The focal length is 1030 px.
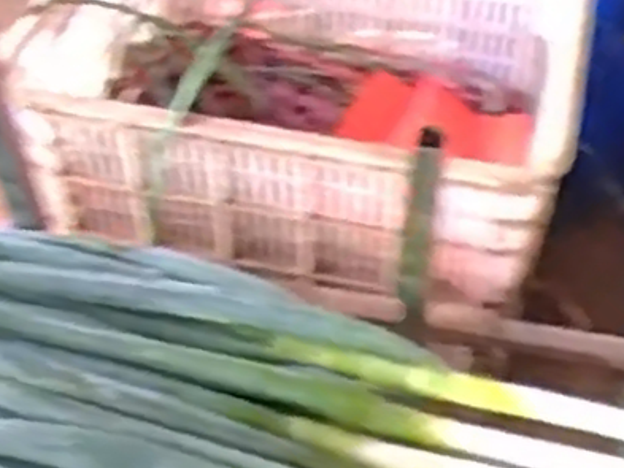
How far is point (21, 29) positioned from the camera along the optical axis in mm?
974

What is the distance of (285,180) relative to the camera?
93.2 cm

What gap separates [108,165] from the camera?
0.979 meters

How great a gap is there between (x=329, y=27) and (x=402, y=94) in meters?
0.115

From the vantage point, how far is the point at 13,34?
38.09 inches

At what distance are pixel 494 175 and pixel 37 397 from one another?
393 mm

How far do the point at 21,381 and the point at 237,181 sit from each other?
28.4 cm

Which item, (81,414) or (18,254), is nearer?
(81,414)

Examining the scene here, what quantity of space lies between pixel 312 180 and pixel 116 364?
0.263m

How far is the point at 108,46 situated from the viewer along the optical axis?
113.1 cm

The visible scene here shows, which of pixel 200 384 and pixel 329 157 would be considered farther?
pixel 329 157

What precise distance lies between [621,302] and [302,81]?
1.455 ft

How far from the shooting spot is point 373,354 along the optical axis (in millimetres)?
825

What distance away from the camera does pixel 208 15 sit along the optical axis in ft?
3.981

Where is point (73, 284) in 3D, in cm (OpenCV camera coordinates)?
(-19.2, 4.1, 82.7)

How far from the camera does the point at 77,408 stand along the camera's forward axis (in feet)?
2.417

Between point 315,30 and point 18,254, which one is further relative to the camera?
point 315,30

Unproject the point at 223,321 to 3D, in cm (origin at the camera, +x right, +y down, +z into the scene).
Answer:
(-7.2, 7.1, 83.0)

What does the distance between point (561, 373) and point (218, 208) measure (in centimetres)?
37.5

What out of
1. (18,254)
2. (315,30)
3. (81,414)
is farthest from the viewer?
(315,30)

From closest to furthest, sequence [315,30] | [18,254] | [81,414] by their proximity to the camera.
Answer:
1. [81,414]
2. [18,254]
3. [315,30]

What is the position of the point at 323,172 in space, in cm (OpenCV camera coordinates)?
(0.9, -5.5, 92.3)

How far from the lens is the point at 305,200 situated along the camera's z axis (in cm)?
95.1
